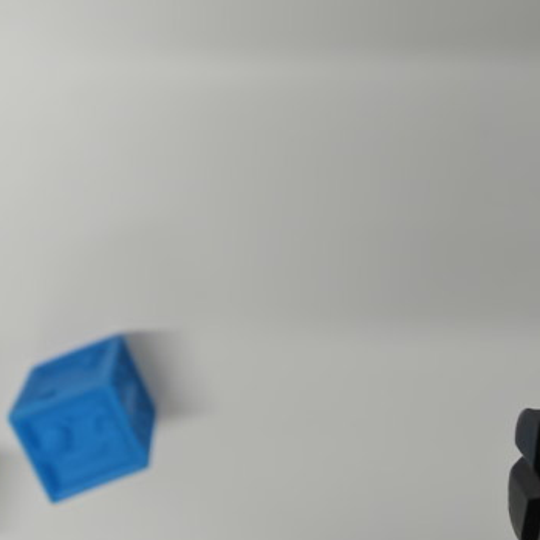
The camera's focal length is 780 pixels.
Question: gripper aperture needed for the soft blue cube?
Answer: It measures about 70 mm.

Question: depth of the soft blue cube
Answer: 385 mm from the camera.

